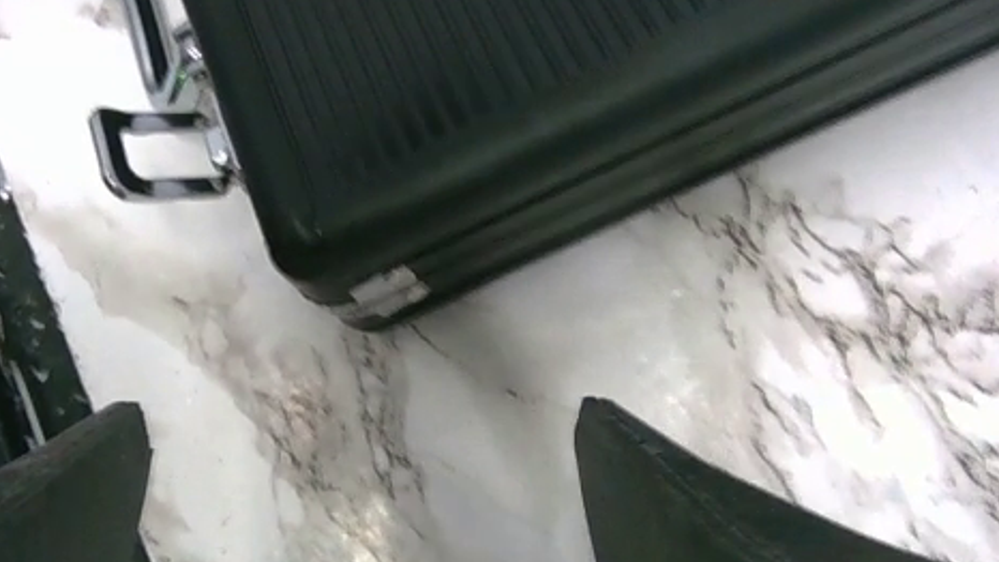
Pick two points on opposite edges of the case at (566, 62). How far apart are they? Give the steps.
Real span ≈ 23.2 cm
Endpoints: (140, 62), (959, 62)
Apparent span = 959 - 140 = 819 px
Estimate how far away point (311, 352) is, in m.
0.240
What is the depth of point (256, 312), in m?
0.248
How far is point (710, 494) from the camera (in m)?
0.098
